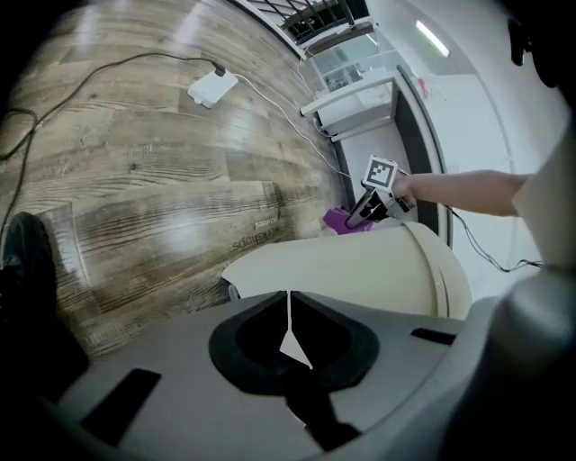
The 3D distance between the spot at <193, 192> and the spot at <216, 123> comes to 22.6 centimetres.
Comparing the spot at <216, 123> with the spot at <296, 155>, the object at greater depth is the spot at <296, 155>.
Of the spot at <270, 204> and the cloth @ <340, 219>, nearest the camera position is the cloth @ <340, 219>.
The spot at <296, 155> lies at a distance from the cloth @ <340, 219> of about 46.3 centimetres.
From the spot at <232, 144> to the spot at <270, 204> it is 22.6 centimetres.
